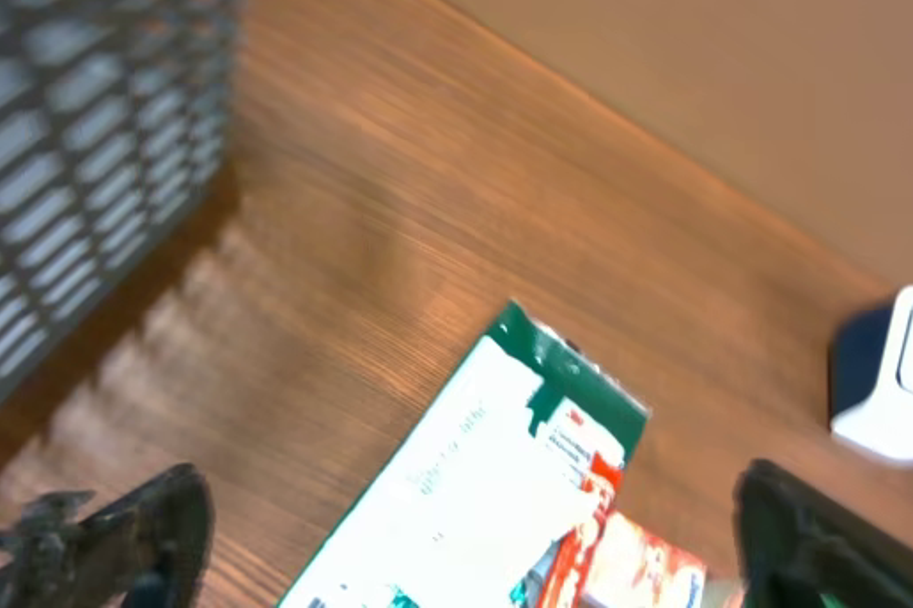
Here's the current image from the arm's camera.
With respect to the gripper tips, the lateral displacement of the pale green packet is 33 millimeters right.
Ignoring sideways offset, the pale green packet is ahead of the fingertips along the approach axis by 274 millimeters.
